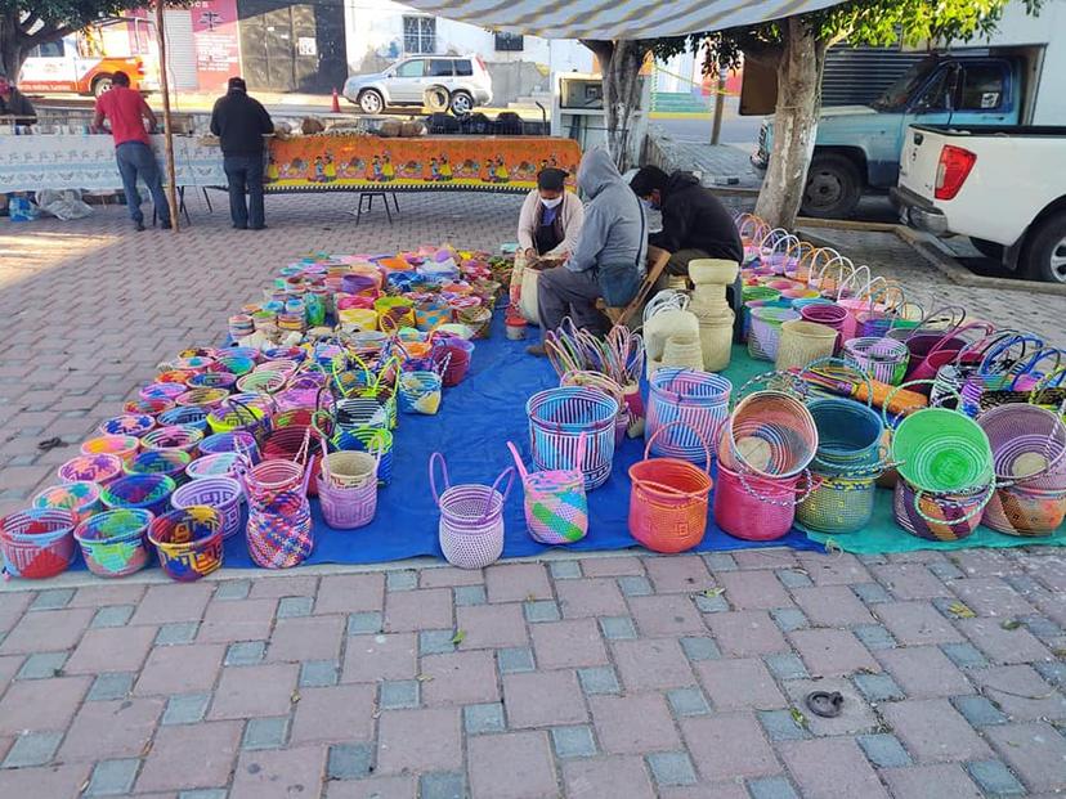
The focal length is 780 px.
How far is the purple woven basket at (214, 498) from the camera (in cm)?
327.5
